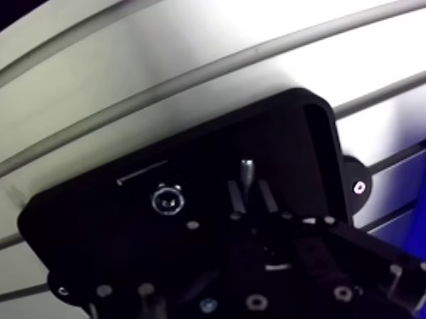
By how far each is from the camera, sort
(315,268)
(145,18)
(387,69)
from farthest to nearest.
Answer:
(387,69) → (145,18) → (315,268)

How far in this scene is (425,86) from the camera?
0.185 m

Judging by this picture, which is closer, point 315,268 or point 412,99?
point 315,268

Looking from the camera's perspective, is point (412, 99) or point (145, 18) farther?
point (412, 99)

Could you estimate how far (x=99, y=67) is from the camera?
0.162m

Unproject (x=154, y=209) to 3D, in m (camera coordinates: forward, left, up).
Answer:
(0.186, 0.034, -0.029)

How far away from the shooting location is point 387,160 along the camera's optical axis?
21.0 centimetres

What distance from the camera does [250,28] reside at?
0.162 m

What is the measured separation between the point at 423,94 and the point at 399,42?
0.043 meters

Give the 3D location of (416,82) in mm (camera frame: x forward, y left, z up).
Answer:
(187, -140, 52)

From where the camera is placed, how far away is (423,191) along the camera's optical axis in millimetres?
214

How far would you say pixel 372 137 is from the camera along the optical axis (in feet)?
0.641

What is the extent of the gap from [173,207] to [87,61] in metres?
0.095

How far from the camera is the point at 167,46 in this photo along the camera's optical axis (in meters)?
0.162

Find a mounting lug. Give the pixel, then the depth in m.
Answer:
(354, 183), 0.196 m

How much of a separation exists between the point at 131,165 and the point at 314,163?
10.4cm

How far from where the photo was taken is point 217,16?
0.158 m

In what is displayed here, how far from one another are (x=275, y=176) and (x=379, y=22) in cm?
11.4
